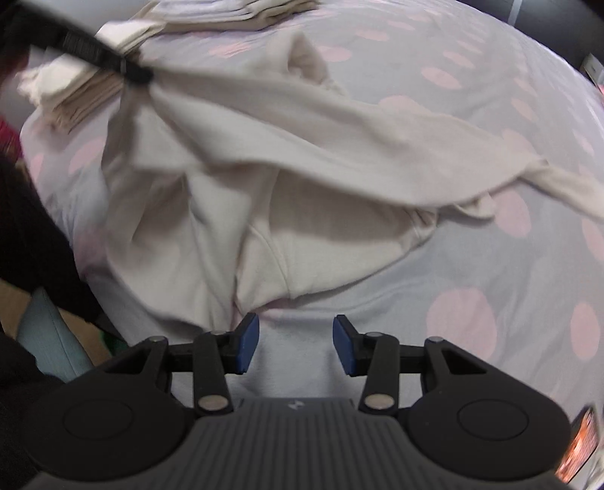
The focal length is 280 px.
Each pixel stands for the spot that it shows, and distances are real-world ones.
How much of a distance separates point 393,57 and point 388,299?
43.1cm

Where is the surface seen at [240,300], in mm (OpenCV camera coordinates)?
(-40, 33, 191)

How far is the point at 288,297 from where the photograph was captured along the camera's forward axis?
217mm

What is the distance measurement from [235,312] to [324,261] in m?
0.079

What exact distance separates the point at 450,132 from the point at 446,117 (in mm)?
23

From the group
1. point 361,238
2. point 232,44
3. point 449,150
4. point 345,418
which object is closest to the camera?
point 345,418

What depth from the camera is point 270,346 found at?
0.205 m

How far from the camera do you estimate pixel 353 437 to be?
47 millimetres

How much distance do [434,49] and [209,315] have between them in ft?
2.087

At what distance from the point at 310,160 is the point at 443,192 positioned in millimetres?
141

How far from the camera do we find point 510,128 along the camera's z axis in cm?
32.1

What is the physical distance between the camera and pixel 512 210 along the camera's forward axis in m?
0.253

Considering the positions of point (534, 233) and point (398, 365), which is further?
point (534, 233)

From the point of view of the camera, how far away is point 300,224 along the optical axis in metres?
0.214

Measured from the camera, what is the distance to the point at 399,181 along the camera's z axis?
0.230 meters

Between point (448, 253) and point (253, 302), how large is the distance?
17.7 cm

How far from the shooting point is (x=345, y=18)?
48.6cm

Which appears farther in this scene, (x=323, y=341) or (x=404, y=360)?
(x=323, y=341)

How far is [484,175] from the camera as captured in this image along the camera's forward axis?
0.257 metres

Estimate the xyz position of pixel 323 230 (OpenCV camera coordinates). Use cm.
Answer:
(2.0, -1.8, 22.2)

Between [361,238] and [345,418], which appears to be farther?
[361,238]

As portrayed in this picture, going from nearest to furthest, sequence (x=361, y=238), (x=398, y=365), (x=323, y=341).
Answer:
(x=398, y=365) → (x=323, y=341) → (x=361, y=238)

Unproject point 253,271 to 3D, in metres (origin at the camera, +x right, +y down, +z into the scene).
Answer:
(-0.032, 0.013, 0.200)
